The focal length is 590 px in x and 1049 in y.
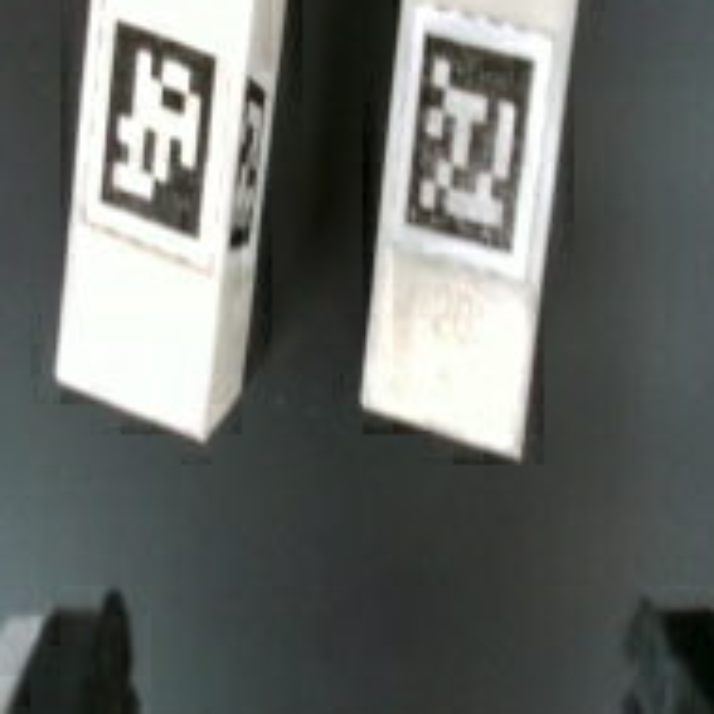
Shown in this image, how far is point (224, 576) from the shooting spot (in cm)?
14.9

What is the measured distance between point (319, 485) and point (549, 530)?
5.6 centimetres

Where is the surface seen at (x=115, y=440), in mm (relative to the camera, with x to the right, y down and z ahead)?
(-60, 12, 146)

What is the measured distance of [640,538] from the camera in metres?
0.144

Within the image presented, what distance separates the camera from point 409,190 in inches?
4.34

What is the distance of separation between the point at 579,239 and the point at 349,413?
5.8 cm

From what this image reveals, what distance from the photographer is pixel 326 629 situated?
0.489ft

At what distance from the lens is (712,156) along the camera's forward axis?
136 millimetres

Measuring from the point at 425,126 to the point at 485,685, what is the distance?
0.269 ft

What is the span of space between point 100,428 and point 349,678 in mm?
71

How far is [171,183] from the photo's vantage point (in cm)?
11.1

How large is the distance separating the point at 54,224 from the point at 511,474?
0.115 m

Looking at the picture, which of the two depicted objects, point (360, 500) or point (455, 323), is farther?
point (360, 500)

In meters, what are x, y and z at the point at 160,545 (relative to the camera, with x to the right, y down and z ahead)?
(-0.049, 0.027, 0.149)

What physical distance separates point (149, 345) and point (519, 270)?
70mm

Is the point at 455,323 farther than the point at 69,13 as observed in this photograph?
No

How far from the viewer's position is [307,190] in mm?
140

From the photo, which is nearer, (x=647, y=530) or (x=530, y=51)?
(x=530, y=51)

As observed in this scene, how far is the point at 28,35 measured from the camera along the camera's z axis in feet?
0.456

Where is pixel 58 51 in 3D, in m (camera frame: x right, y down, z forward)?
(-0.071, -0.041, 0.139)

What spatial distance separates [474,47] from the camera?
0.107 metres
